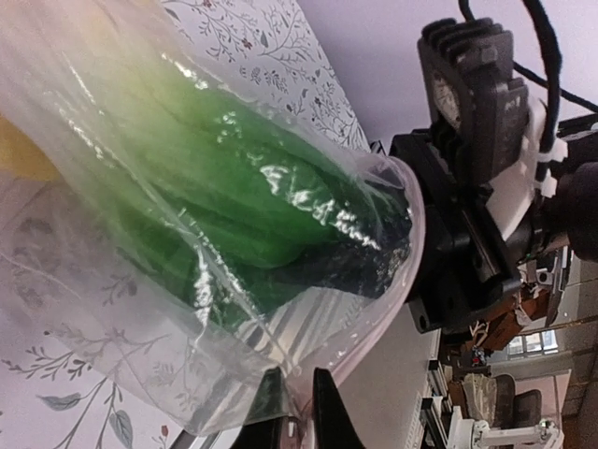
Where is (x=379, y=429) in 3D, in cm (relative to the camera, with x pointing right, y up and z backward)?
(13.4, -33.5, -42.4)

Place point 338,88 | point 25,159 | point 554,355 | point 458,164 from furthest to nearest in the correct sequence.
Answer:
point 554,355, point 338,88, point 25,159, point 458,164

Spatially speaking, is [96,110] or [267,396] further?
[96,110]

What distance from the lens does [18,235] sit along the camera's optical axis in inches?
5.34

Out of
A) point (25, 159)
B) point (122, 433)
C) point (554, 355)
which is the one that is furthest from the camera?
point (554, 355)

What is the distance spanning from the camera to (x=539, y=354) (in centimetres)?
356.5

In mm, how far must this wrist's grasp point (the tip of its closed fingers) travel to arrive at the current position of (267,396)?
21

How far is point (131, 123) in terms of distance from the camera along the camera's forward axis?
14.7 cm

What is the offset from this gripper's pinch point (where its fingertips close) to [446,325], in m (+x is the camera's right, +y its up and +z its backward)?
(0.076, -0.002, -0.051)

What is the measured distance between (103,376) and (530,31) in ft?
2.52

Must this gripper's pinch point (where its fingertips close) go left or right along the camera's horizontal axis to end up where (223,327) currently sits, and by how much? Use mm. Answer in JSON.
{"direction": "left", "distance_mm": 40}

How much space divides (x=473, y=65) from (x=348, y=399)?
1.338ft

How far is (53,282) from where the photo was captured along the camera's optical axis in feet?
0.49

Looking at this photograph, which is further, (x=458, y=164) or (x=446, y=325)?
(x=446, y=325)

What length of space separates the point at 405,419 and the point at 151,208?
608 millimetres

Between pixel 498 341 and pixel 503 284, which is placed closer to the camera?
pixel 503 284

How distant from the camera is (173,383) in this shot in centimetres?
15.7

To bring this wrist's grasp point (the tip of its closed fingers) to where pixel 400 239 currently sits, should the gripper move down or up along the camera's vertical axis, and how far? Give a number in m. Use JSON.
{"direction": "up", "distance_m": 0.044}

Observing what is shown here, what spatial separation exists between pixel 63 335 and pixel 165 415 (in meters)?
0.09

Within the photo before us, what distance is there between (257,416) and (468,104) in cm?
9.7

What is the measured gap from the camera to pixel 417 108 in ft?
2.00

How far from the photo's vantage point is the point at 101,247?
14.6cm

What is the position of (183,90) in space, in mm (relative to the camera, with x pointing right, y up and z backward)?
(-62, 71, -158)

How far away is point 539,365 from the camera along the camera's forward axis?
3.34m

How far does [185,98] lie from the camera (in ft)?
0.52

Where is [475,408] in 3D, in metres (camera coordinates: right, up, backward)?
(0.715, -0.749, -0.983)

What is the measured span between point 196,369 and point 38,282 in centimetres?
10.7
